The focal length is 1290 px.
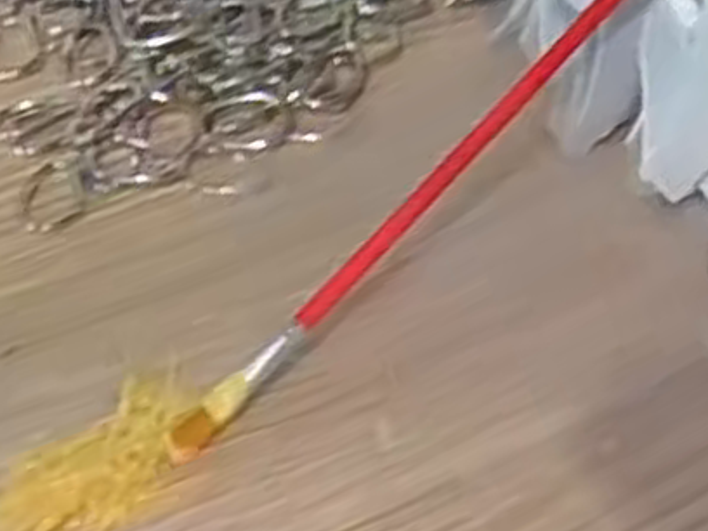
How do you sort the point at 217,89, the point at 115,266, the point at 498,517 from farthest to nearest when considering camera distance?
the point at 217,89 > the point at 115,266 > the point at 498,517

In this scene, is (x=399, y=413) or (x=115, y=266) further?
(x=115, y=266)

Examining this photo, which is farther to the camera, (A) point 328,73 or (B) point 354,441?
(A) point 328,73

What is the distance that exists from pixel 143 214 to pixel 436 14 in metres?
0.127

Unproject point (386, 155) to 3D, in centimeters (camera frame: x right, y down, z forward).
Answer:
(1.0, -3.3, 39.5)

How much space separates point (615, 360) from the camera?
13.29 inches

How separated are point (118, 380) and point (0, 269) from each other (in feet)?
0.181

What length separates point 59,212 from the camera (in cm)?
38.1

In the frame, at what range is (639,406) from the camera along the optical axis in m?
0.327

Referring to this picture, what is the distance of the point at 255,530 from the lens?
310 millimetres

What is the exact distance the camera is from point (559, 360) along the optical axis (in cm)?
34.1

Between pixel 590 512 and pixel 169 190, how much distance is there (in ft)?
0.527

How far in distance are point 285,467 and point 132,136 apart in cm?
13.0

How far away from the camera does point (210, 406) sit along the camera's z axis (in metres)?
0.326

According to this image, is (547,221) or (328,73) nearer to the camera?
(547,221)

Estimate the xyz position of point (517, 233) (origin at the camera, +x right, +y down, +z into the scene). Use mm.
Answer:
(47, -9, 369)

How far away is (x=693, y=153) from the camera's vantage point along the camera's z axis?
34.8 cm

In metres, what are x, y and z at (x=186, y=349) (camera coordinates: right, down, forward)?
(-0.045, 0.023, 0.345)

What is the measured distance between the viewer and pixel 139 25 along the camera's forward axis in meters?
0.429

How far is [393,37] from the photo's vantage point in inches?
17.05

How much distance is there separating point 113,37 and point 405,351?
15.8cm

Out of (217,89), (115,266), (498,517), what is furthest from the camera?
(217,89)

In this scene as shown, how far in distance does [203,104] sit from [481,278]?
10.9cm
